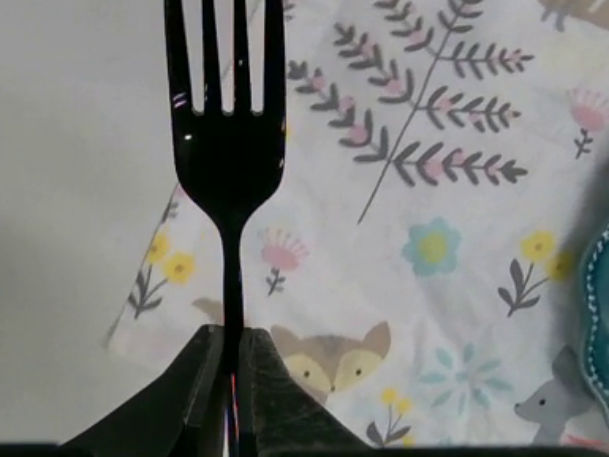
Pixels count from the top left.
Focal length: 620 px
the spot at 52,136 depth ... 10.3 inches
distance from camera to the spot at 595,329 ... 10.9 inches
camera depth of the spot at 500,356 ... 11.5 inches
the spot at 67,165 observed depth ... 10.4 inches
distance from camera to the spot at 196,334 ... 5.3 inches
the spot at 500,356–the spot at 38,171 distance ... 8.9 inches
